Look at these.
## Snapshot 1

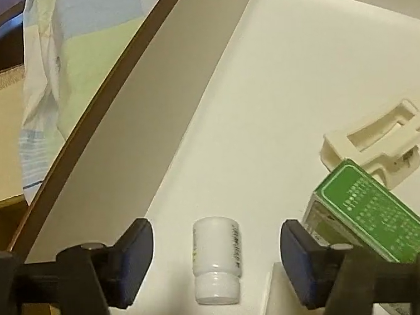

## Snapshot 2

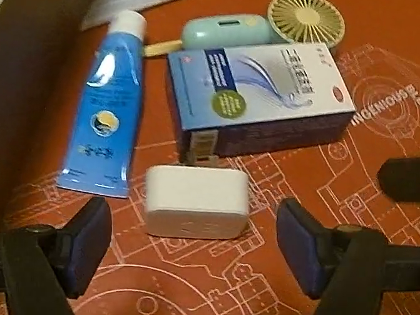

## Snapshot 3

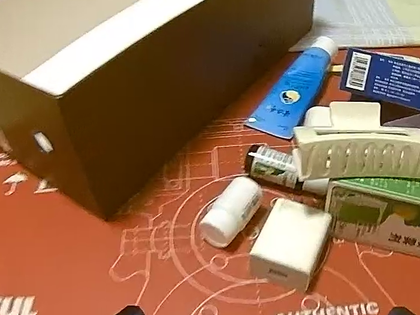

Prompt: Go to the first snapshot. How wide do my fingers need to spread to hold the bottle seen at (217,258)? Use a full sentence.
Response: The span of the bottle seen at (217,258) from edge to edge is 3 centimeters.

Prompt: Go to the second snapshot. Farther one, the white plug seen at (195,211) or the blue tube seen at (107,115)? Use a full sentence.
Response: For the white plug seen at (195,211) versus the blue tube seen at (107,115), the deeper object is the blue tube.

